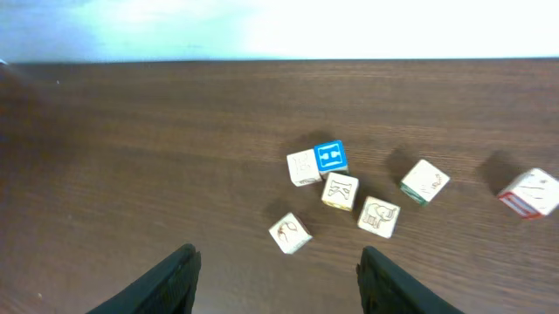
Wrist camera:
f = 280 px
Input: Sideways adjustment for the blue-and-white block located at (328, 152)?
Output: 5.4 centimeters right
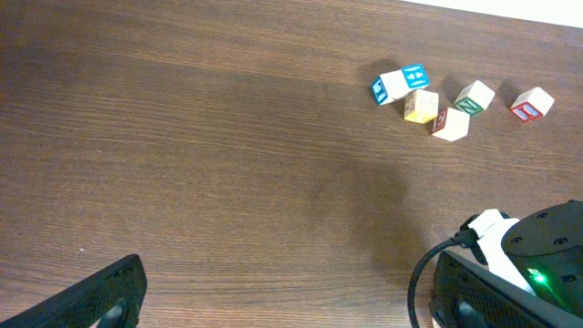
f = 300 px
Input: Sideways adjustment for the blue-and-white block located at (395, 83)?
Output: 13.0 centimeters right
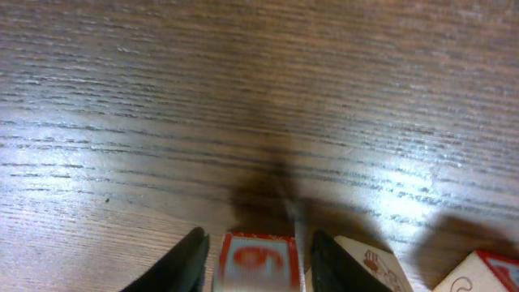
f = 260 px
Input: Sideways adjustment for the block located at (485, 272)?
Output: 8.8 centimeters right
